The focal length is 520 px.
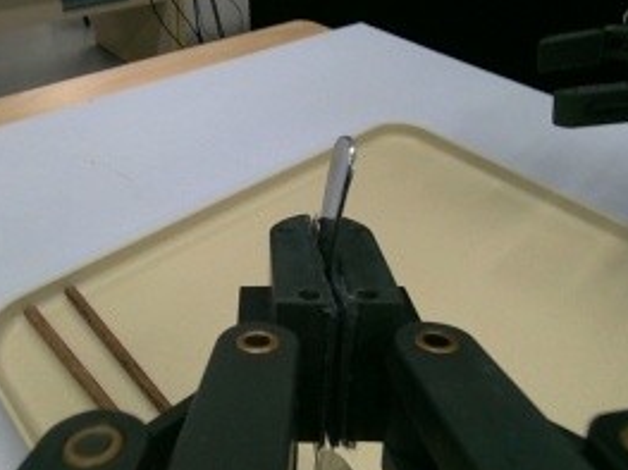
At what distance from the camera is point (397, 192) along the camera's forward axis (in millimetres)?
403

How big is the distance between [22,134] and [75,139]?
0.145 feet

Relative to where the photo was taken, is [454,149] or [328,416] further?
[454,149]

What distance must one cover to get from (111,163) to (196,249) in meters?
0.124

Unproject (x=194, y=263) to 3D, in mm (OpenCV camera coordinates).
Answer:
(-74, 18, 316)

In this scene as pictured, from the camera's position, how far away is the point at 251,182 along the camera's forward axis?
1.209 feet

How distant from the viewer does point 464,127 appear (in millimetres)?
500

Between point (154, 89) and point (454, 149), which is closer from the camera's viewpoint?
point (454, 149)

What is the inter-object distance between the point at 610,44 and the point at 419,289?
0.730ft

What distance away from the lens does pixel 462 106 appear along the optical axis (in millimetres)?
536

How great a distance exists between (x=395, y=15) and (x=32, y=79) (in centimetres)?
126.7

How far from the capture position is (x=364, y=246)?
10.1 cm

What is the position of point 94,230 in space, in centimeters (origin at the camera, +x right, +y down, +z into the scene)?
(-14.6, -0.3, 33.0)

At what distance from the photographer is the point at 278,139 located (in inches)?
17.57

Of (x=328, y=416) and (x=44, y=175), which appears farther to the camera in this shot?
(x=44, y=175)

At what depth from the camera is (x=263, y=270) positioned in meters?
0.319

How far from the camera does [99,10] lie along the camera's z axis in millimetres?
1467

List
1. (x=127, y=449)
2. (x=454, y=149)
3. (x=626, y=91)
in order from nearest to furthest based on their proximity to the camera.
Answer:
(x=127, y=449)
(x=626, y=91)
(x=454, y=149)

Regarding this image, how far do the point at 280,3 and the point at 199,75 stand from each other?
107.6 cm

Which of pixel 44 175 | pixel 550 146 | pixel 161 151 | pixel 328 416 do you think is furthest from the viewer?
pixel 550 146

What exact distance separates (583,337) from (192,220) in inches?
9.63

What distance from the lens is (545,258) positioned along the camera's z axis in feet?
1.189

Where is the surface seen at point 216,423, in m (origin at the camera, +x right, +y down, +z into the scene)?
(-0.011, 0.021, 0.056)
